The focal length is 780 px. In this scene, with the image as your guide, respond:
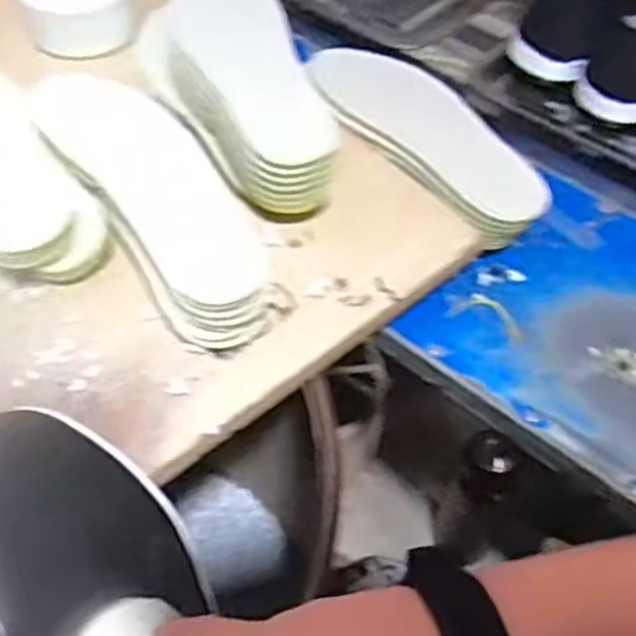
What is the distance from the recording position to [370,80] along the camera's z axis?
714 millimetres

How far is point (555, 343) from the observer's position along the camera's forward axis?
616mm

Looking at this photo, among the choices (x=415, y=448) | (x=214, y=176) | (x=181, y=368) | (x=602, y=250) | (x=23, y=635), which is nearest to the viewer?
(x=23, y=635)

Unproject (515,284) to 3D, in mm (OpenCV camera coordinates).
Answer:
(165, -28, 652)

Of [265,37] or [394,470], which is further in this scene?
[394,470]

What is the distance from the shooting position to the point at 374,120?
698 mm

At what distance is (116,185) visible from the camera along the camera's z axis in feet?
1.878

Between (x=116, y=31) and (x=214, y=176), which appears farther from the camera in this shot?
(x=116, y=31)

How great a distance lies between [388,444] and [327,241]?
585mm

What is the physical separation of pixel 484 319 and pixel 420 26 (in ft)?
1.267

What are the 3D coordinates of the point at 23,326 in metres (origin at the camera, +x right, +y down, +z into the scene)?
(-0.199, 0.006, 0.529)

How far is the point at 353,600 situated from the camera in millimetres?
251

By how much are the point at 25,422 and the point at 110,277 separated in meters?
0.137

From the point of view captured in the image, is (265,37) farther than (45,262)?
Yes

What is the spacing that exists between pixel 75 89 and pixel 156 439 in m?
0.311

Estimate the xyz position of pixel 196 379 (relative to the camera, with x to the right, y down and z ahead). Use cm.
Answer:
(-8.0, 4.0, 51.5)

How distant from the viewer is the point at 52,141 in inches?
23.18

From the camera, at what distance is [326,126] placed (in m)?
0.575

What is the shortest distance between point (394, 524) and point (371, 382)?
0.240 meters

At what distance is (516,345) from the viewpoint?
23.83 inches

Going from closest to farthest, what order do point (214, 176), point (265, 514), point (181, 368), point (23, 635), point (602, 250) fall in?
point (23, 635), point (181, 368), point (214, 176), point (602, 250), point (265, 514)

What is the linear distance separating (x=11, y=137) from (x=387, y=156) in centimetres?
29.3

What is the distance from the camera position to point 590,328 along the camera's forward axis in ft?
2.042
